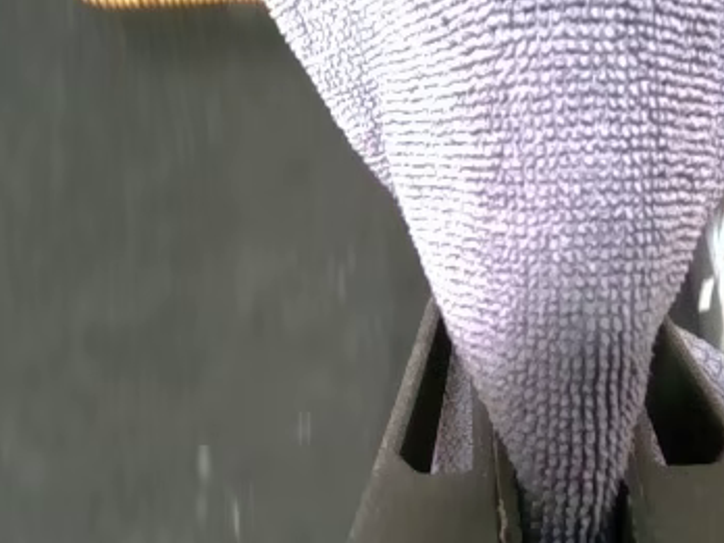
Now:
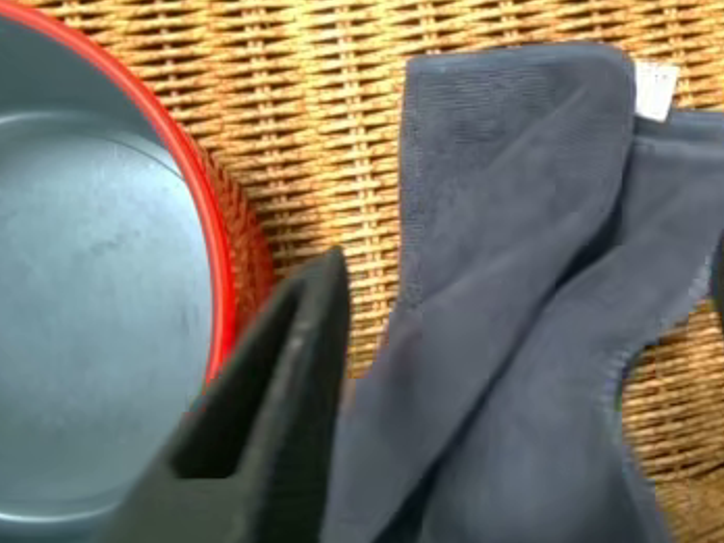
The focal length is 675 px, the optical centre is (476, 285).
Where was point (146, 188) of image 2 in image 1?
out of view
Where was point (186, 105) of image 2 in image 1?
out of view
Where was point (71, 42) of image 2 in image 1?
out of view
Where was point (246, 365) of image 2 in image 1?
on the gripper
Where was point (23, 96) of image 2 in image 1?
out of view
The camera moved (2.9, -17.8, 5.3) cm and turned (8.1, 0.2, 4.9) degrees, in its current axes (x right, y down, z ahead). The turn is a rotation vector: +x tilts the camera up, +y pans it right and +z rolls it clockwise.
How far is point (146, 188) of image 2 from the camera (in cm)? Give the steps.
Match in image 1: out of view, so can't triangulate
Depth by eye ~ 20.8 cm
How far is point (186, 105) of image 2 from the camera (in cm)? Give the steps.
Match in image 1: out of view, so can't triangulate
Depth by eye ~ 21.7 cm
